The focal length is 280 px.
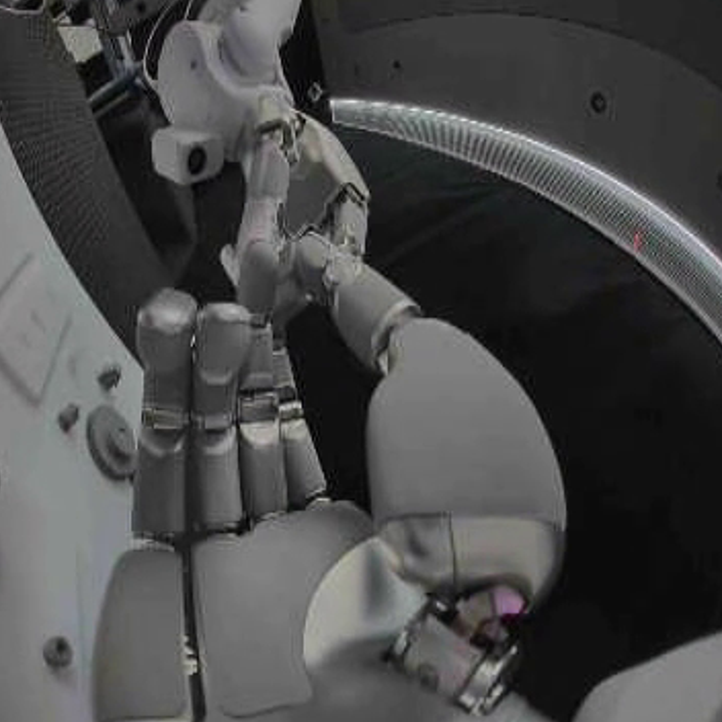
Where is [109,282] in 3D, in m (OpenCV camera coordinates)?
(-0.375, -0.092, 0.297)

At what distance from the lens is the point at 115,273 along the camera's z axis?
32.2 cm

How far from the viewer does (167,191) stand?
102.8cm

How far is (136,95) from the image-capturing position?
718mm

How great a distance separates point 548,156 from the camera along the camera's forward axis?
34.04 inches

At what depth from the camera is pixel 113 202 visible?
37.0 centimetres

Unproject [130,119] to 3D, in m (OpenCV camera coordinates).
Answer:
(-0.962, -0.823, 0.721)

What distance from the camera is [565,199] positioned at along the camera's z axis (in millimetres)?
908

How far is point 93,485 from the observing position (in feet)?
0.502

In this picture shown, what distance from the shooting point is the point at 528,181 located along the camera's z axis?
1.007 meters

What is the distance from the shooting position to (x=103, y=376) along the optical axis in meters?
0.210
